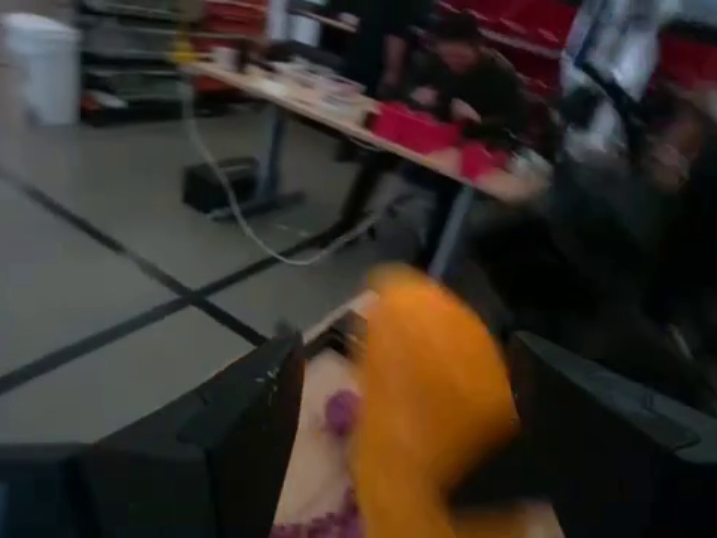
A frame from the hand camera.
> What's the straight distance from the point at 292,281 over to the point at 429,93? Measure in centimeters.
Approximately 114.9 cm.
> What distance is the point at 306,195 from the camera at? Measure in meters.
Approximately 3.479 m.
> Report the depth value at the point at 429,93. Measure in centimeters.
Approximately 233.5 cm.
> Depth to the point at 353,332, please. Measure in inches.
Approximately 29.0 in.
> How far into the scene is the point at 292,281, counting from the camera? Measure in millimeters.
Approximately 2480 mm.
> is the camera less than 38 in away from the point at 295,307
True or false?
False.
